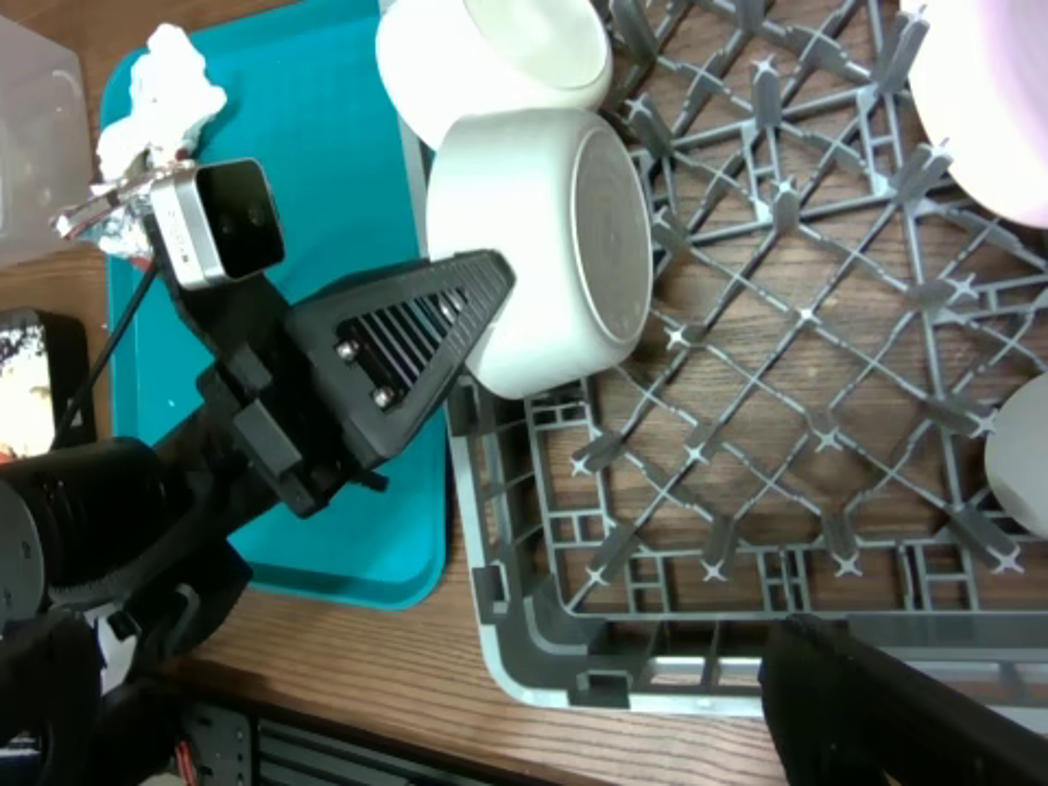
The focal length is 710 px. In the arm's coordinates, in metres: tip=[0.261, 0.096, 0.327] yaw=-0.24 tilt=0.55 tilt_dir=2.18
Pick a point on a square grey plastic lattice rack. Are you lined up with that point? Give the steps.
Square grey plastic lattice rack: at (734, 487)
Spot straight below the gripper: (684, 414)
Error right in the image: about 0.027 m
Error up in the image: about -0.039 m
Image right, in the arm's axes = (cos(yaw), sin(yaw)) = (cos(-0.24), sin(-0.24)) = (0.971, -0.238)
Image up, in the arm's axes = (-sin(yaw), cos(yaw)) = (0.238, 0.971)
Move = error right * image right + error up * image up = 0.027 * (0.971, -0.238) + (-0.039) * (0.238, 0.971) = (0.017, -0.044) m
New position = tip + move = (0.261, 0.096) + (0.017, -0.044) = (0.278, 0.052) m
Length of the move = sqrt(0.017^2 + (-0.044)^2) = 0.047 m
Lined up (within 0.02 m)? 0.047 >= 0.02, so no
